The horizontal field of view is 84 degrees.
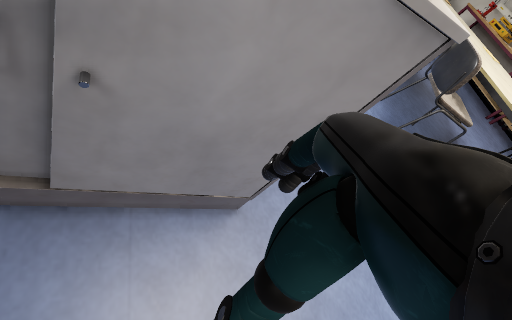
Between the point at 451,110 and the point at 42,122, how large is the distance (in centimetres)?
255.6

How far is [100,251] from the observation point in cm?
89.0

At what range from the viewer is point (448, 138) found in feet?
10.906

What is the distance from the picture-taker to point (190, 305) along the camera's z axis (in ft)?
3.113

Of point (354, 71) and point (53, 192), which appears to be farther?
point (53, 192)

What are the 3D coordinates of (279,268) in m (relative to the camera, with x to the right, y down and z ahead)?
(0.008, 0.038, 0.098)

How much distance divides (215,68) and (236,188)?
0.579 metres

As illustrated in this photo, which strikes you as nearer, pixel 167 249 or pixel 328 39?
pixel 328 39

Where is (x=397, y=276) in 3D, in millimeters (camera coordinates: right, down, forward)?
(31, 26, 63)

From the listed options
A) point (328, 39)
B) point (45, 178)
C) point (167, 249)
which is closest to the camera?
point (328, 39)

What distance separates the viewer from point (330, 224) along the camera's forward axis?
85 millimetres

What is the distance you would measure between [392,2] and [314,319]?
1.158m

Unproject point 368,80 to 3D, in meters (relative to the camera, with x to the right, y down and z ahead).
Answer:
(0.256, -0.181, 0.644)

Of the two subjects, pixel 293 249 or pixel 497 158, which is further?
pixel 293 249

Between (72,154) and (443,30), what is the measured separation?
83.9 cm

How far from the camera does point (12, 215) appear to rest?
0.819 meters

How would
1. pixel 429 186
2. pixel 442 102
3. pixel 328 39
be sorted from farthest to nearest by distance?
pixel 442 102
pixel 328 39
pixel 429 186

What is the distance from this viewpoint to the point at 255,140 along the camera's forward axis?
77.5 centimetres

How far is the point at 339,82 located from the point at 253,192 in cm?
59.3

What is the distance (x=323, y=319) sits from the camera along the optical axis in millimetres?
1194

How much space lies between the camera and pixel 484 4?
5834 millimetres

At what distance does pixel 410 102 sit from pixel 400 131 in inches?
143.83

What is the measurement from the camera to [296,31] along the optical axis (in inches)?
19.32
